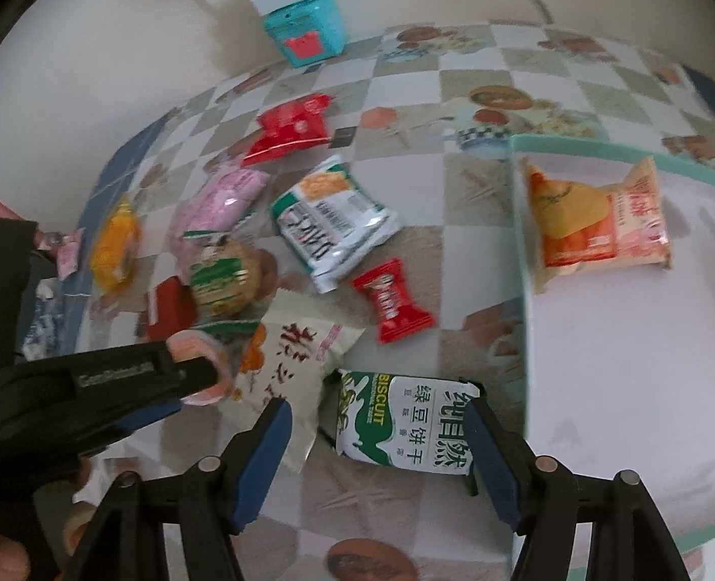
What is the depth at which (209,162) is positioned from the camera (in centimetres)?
29.1

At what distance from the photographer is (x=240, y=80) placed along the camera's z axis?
14.39 inches

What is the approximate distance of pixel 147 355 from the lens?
0.303 feet

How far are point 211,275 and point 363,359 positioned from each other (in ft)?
0.361

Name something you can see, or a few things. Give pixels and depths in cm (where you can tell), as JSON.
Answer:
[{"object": "small red candy", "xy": [392, 300], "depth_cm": 15.2}, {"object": "white bag", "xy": [293, 363], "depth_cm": 15.2}, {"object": "teal tray", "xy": [520, 267]}, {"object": "orange snack bag", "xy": [596, 222], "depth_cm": 10.9}, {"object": "cup", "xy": [219, 367], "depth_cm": 16.6}, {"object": "green-and-white biscuit pack", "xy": [407, 426], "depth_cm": 12.0}]

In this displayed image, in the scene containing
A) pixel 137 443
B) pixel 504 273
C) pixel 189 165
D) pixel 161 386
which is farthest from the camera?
pixel 189 165

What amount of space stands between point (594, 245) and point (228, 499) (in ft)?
0.553

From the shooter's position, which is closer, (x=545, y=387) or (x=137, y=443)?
(x=545, y=387)

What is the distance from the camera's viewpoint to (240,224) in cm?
23.0

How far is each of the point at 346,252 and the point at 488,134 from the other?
0.137 m

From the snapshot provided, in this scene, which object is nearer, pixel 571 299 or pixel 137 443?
pixel 571 299

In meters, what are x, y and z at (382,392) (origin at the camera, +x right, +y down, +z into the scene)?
(0.011, 0.044, 0.129)

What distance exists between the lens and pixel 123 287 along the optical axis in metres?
0.270

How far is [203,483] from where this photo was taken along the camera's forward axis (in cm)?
6.2

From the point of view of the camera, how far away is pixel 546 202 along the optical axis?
12.2 cm

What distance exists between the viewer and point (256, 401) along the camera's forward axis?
15.6 cm

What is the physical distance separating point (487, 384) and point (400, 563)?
107 mm

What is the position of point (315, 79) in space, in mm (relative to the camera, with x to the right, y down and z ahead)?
(-49, -238, 288)
